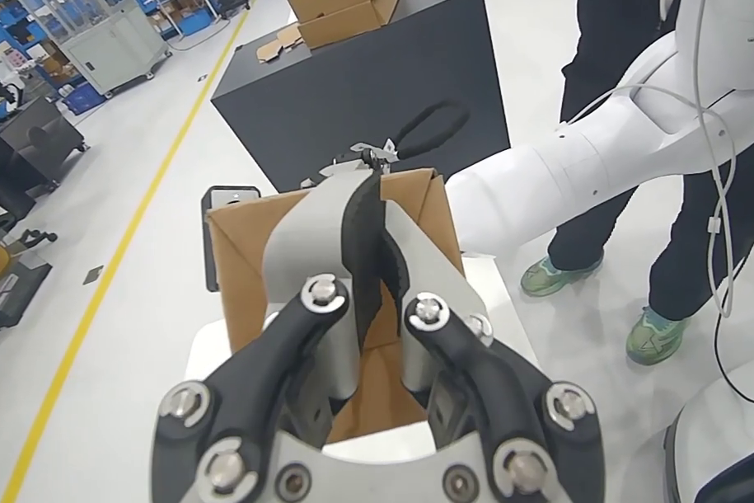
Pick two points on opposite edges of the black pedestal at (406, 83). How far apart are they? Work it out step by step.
Real span: about 70.5 cm
Edges: (249, 152), (492, 46)
Span in pixels = sqrt((492 - 249)^2 + (152 - 46)^2) = 265 px
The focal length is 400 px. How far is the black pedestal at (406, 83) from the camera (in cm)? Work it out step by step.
Depth = focal length * real span / span in pixels = 400 * 70.5 / 265 = 106.4 cm
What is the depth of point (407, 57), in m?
0.970
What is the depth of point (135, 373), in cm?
164.4
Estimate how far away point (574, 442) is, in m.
0.064
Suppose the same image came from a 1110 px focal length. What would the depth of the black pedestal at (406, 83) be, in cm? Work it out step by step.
Depth = focal length * real span / span in pixels = 1110 * 70.5 / 265 = 295.3 cm
